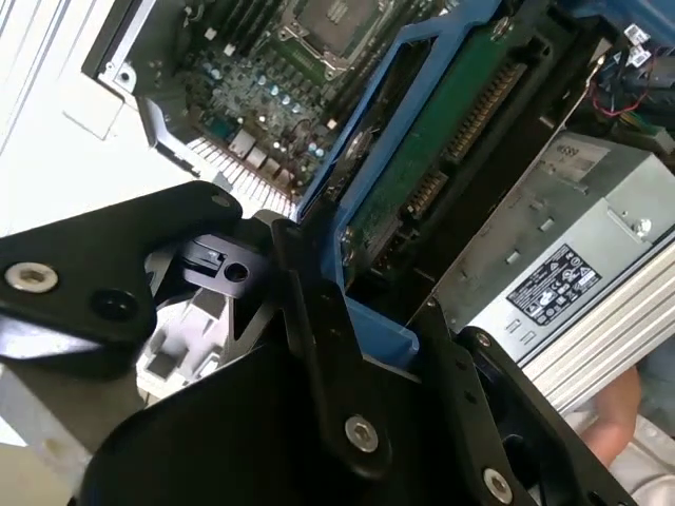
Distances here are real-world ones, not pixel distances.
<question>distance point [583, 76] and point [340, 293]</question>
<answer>8.2 cm.</answer>
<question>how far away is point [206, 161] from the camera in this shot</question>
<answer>30.9 cm.</answer>
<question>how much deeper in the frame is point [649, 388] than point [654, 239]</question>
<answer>53.6 cm.</answer>
